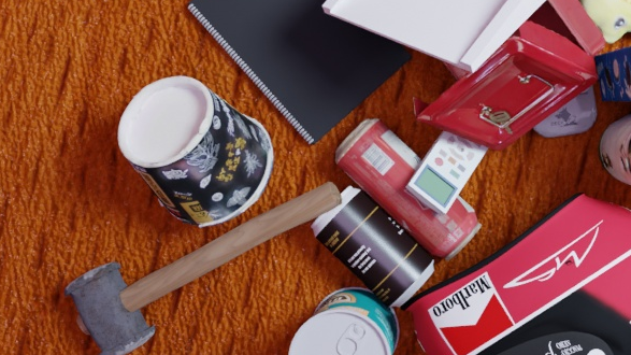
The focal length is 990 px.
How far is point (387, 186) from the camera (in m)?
1.030
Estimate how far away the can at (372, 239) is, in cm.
106.3
